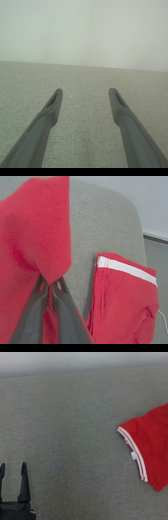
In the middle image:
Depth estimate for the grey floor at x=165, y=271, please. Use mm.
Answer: The depth is 837 mm.
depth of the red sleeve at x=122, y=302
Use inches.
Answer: Around 9.2 in.
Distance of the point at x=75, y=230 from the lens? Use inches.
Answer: The camera is 10.8 in from the point at x=75, y=230.
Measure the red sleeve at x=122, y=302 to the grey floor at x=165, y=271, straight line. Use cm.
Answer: Close to 71.7 cm.
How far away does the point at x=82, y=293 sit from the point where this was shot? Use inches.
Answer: 9.5 in from the camera.
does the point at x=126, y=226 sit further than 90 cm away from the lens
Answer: no
